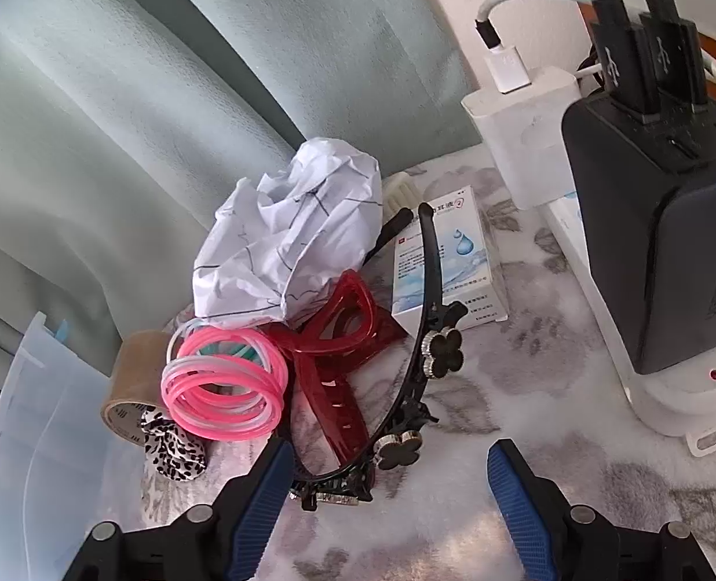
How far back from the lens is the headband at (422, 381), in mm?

107

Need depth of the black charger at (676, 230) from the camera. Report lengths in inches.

1.5

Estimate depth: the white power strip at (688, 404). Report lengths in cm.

6.2

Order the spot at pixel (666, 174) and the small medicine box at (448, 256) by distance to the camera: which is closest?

spot at pixel (666, 174)

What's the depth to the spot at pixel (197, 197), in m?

0.248

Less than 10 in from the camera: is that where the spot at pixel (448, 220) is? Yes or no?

yes

